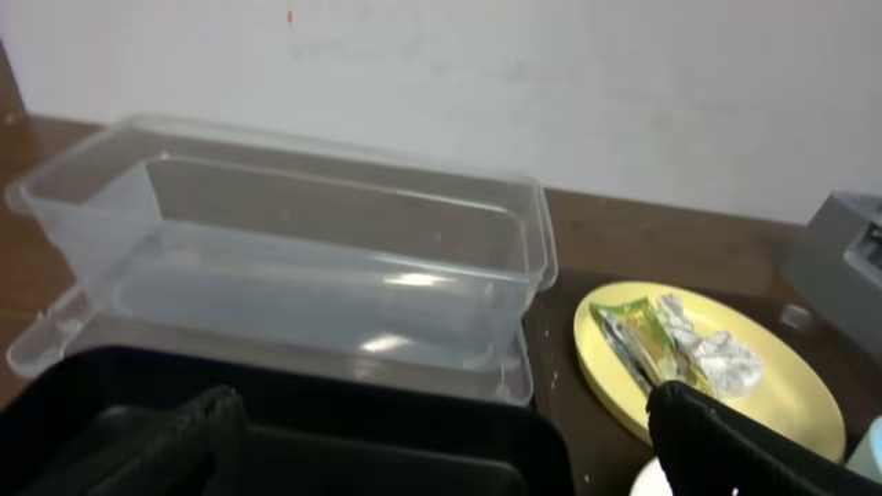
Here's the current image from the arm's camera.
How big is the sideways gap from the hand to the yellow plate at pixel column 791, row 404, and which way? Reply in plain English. To be in line with the yellow plate at pixel column 791, row 404, the fingertips should slide 0.255 m right.
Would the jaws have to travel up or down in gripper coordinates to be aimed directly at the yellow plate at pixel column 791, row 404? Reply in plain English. To aim directly at the yellow plate at pixel column 791, row 404, the end effector must shift, in its own frame, down.
